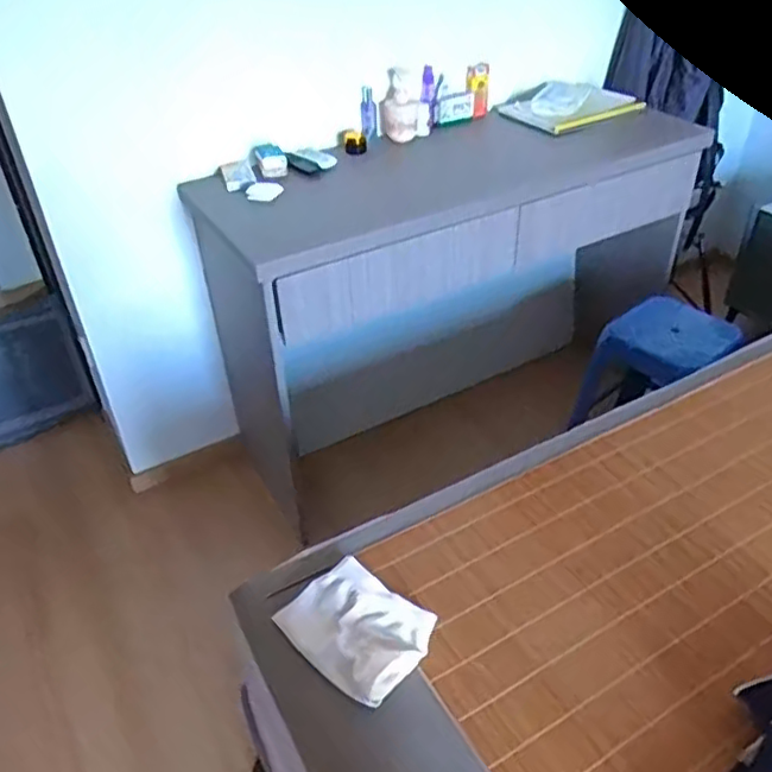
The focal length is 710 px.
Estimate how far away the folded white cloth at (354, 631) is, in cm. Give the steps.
Endpoints: (311, 580), (409, 675)
Real size ≈ 17.5 cm
Size in pixels = √((409 - 311)² + (675 - 580)²) = 136 px
Depth = focal length · real size / size in pixels = 710 · 17.5 / 136 = 91.4 cm
